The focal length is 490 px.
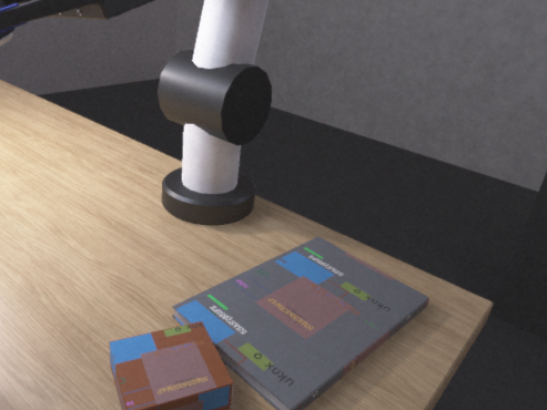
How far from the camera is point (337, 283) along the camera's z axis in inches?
21.24

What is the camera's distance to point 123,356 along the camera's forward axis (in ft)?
1.265

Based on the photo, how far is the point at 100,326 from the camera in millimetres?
451

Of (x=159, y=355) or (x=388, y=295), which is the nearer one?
(x=159, y=355)

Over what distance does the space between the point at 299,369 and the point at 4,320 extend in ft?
0.894

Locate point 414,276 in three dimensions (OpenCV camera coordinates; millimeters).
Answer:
(170, 86, 594)

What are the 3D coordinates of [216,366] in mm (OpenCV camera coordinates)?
(-45, 129, 389)

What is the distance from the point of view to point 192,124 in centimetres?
61.2

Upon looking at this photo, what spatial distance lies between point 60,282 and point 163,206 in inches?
7.65

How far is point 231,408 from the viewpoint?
388 mm

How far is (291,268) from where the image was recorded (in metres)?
0.553

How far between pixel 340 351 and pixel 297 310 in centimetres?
6.3

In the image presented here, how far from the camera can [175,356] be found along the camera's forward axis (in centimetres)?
39.3

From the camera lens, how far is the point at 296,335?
0.457 m

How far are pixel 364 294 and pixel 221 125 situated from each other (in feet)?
0.826
